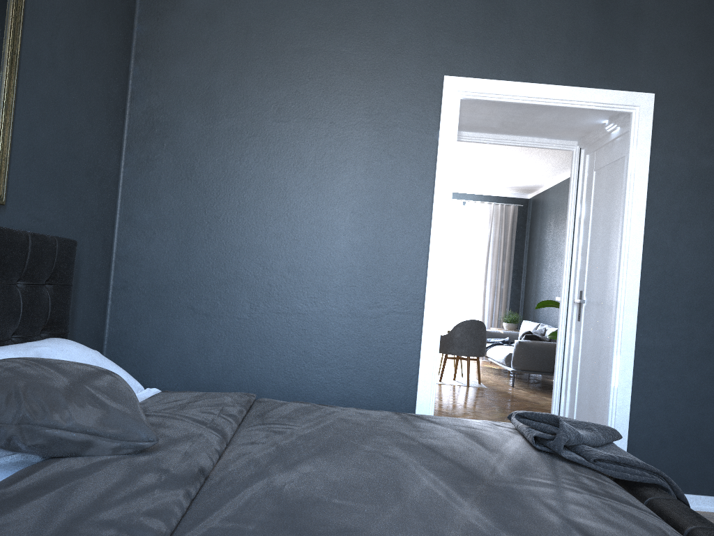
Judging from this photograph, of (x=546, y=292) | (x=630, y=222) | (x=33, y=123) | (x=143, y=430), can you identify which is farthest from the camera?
(x=546, y=292)

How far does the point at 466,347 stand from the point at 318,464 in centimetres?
614

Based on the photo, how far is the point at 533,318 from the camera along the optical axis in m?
10.2

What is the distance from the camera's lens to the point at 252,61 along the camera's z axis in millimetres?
3480

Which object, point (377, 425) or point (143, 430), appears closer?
point (143, 430)

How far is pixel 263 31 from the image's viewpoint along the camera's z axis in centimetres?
348

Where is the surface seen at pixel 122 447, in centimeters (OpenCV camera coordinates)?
(-53, 38, 140)

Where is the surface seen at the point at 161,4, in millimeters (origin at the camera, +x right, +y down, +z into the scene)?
(-1104, -1541, 3489)

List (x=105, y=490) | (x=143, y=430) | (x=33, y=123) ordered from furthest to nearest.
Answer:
(x=33, y=123), (x=143, y=430), (x=105, y=490)

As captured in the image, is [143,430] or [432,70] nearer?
[143,430]

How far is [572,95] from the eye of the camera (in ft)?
11.3

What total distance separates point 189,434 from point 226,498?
402mm

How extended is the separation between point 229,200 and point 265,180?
23 centimetres

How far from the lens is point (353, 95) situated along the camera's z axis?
3474 millimetres

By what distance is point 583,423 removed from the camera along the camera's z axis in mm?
2043

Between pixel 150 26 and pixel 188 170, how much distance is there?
84cm

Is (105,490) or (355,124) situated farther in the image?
(355,124)

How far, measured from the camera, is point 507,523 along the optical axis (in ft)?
4.06

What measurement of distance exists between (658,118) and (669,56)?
361 mm

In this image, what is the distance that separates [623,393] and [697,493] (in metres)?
0.70

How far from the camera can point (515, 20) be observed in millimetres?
3480

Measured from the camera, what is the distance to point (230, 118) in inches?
137

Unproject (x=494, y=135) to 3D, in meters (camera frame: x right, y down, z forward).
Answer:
(0.97, -1.01, 4.39)
